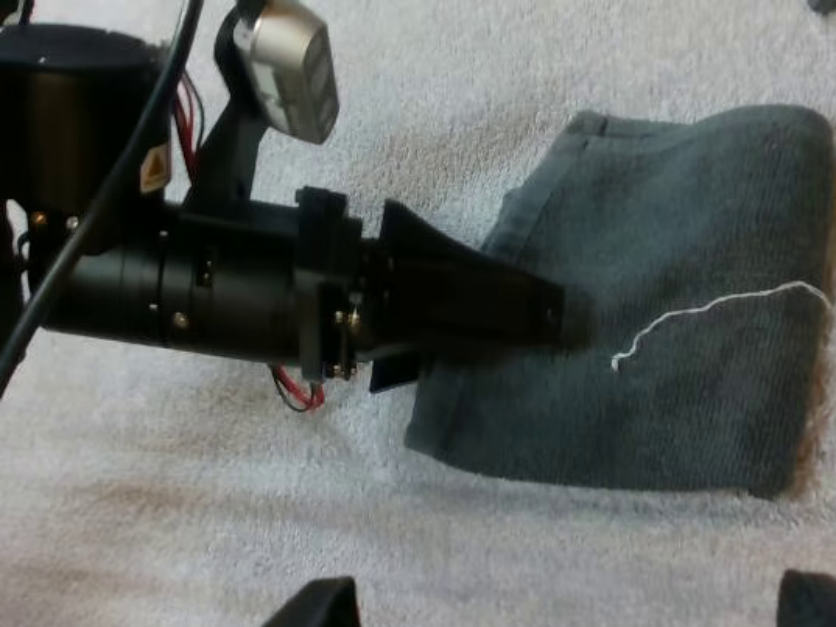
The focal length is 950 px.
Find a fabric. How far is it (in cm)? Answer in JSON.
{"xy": [651, 218], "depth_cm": 37.1}
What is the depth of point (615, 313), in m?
0.372
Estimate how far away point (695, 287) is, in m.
0.353
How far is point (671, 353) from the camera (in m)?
0.352
